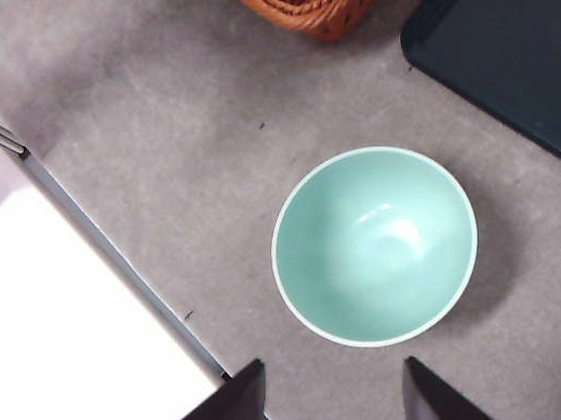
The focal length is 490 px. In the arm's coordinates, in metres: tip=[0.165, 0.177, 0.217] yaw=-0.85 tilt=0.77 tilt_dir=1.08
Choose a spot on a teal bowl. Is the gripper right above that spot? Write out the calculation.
Teal bowl: at (374, 236)
Where the gripper would land: (432, 408)
Error right in the picture ≈ -0.032 m
Error up in the picture ≈ 0.112 m
Picture right, in the arm's axes = (cos(yaw), sin(yaw)) = (cos(-0.85), sin(-0.85)) = (0.660, -0.751)
Picture up, in the arm's axes = (-sin(yaw), cos(yaw)) = (0.751, 0.660)
Move = error right × picture right + error up × picture up = -0.032 × (0.660, -0.751) + 0.112 × (0.751, 0.660) = (0.063, 0.098) m
New position = tip + move = (0.165, 0.177) + (0.063, 0.098) = (0.228, 0.275) m
Distance to move = √(0.063² + 0.098²) = 0.117 m
Lined up (within 0.02 m)? 0.117 ≥ 0.02, so no
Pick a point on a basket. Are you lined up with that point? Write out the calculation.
Basket: at (326, 21)
Where the gripper would land: (432, 408)
Error right in the picture ≈ -0.049 m
Error up in the picture ≈ 0.250 m
Picture right, in the arm's axes = (cos(yaw), sin(yaw)) = (cos(-0.85), sin(-0.85)) = (0.660, -0.751)
Picture up, in the arm's axes = (-sin(yaw), cos(yaw)) = (0.751, 0.660)
Move = error right × picture right + error up × picture up = -0.049 × (0.660, -0.751) + 0.250 × (0.751, 0.660) = (0.155, 0.202) m
New position = tip + move = (0.165, 0.177) + (0.155, 0.202) = (0.320, 0.379) m
Distance to move = √(0.155² + 0.202²) = 0.255 m
Lined up (within 0.02 m)? 0.255 ≥ 0.02, so no
